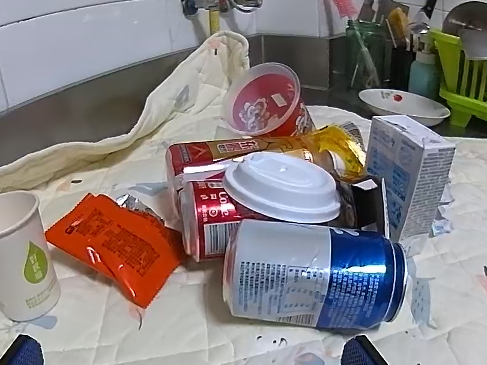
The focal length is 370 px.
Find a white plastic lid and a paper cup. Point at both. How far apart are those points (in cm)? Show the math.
White plastic lid: at (279, 193), depth ≈ 24.4 cm
Paper cup: at (14, 255), depth ≈ 22.7 cm
Difference across the image ≈ 18.2 cm
Depth difference = 24.4 - 22.7 = 1.7 cm
Total distance = √(difference across the image² + depth difference²) = √(18.2² + 1.7²) = 18.3 cm
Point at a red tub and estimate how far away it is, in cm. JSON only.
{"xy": [264, 102], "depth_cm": 38.8}
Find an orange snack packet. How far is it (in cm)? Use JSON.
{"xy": [118, 246], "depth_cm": 27.9}
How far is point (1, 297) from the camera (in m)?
0.25
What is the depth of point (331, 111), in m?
0.59
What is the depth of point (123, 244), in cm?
28.2
